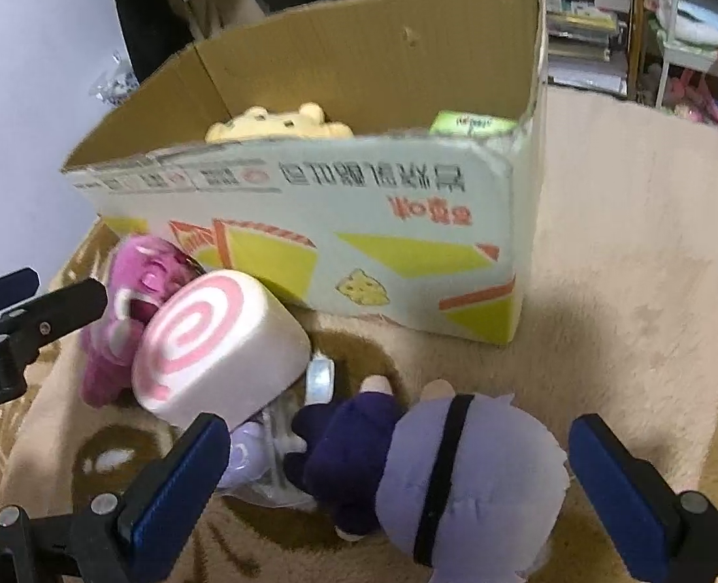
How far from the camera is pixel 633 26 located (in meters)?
0.565

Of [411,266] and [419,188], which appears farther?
[411,266]

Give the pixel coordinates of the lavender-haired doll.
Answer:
[454,488]

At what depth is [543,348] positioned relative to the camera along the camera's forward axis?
6.73 inches

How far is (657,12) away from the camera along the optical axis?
0.456m

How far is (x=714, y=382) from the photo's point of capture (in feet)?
0.433

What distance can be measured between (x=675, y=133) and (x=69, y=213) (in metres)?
1.308

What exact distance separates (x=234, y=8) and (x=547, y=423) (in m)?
1.041

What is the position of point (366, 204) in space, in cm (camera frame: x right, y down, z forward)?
(0.2, -2.7, 12.2)

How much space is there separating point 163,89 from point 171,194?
14.2cm

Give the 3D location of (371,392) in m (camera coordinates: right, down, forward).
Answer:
(0.004, 0.039, 0.153)

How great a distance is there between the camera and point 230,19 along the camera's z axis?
2.610 ft

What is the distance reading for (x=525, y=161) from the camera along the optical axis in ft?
0.325

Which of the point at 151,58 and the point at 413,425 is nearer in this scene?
the point at 413,425

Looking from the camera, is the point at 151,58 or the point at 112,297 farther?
the point at 151,58

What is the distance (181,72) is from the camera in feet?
0.802

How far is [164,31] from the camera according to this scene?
72.4 centimetres

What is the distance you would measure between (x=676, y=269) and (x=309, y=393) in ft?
0.650
